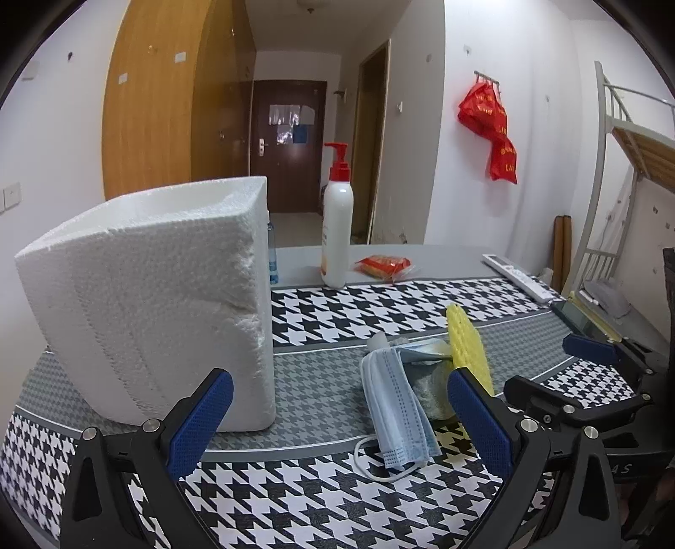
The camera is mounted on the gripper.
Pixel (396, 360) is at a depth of 6.6in.
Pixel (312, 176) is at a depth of 138.4in.
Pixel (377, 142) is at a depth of 79.7in.
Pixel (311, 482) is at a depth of 5.7in.
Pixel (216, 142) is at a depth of 56.8in.
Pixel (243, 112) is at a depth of 91.2in.
